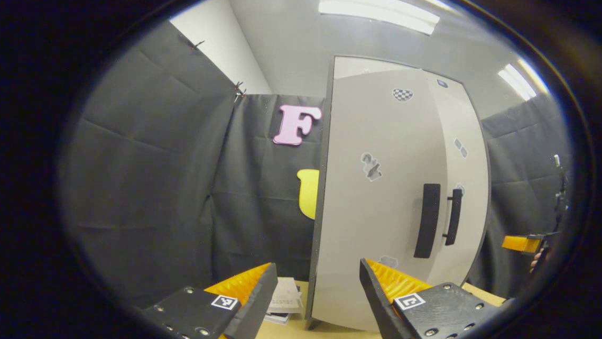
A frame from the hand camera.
- shallower of the spot at pixel column 289, row 141 and the spot at pixel column 195, row 163: the spot at pixel column 195, row 163
- depth order the spot at pixel column 333, row 59 vs the spot at pixel column 214, row 274 - farther: the spot at pixel column 214, row 274
- more remote of the spot at pixel column 273, row 130 and the spot at pixel column 346, row 69: the spot at pixel column 273, row 130
- the spot at pixel column 258, row 164 depth value: 985 mm
- estimated 3D distance, the spot at pixel column 346, row 69 to the spot at pixel column 214, row 274: 1281 mm
- spatial distance the spot at pixel column 333, row 59 to the spot at pixel column 289, row 141: 666 mm
